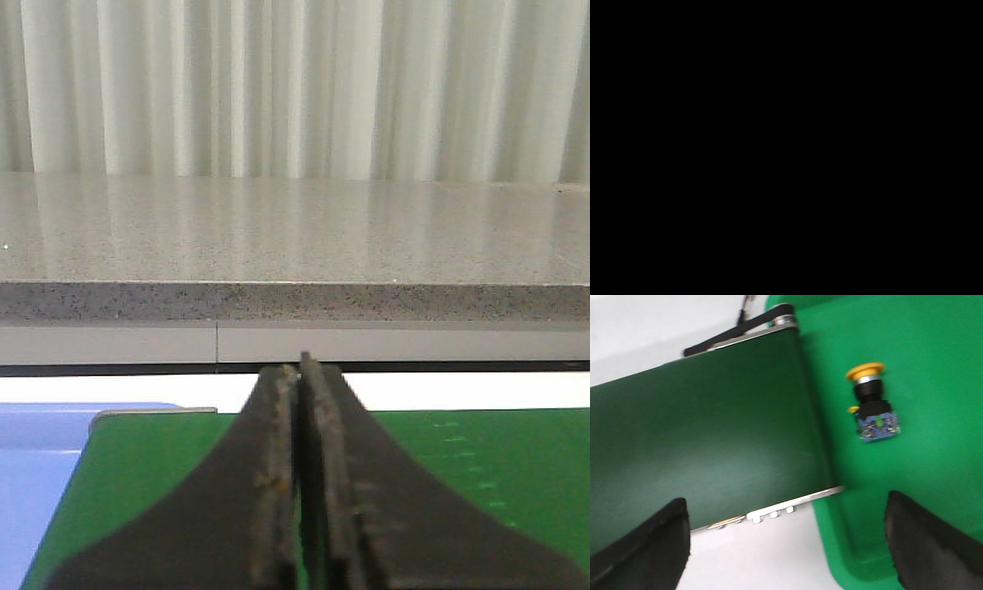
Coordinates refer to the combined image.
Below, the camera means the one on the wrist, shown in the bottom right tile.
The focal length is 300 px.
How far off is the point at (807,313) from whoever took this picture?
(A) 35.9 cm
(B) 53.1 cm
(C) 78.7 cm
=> A
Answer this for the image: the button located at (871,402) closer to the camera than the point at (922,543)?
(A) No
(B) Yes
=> A
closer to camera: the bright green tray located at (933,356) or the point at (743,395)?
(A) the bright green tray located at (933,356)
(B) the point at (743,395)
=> B
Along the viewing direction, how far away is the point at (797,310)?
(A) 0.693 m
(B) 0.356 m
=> B
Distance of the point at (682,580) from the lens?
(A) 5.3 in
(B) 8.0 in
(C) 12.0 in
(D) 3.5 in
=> C
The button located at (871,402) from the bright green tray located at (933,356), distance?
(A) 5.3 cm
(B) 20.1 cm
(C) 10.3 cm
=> C
